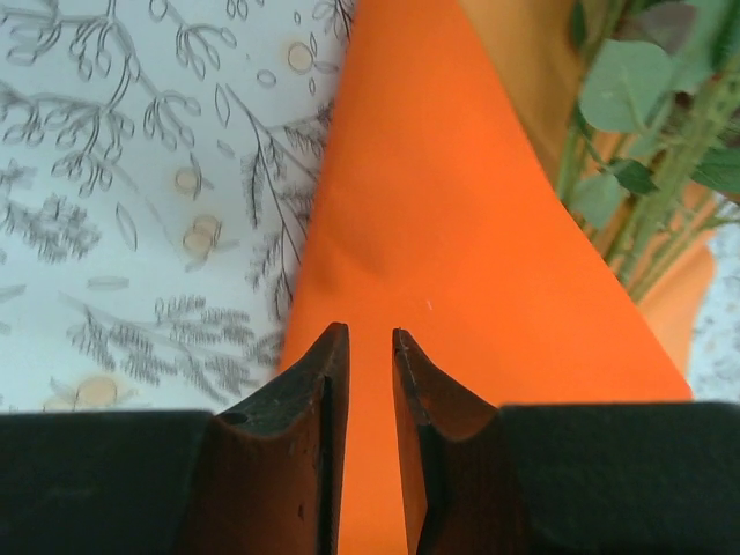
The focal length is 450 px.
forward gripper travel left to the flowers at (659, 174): 0.082 metres
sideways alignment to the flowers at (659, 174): right by 0.127 metres
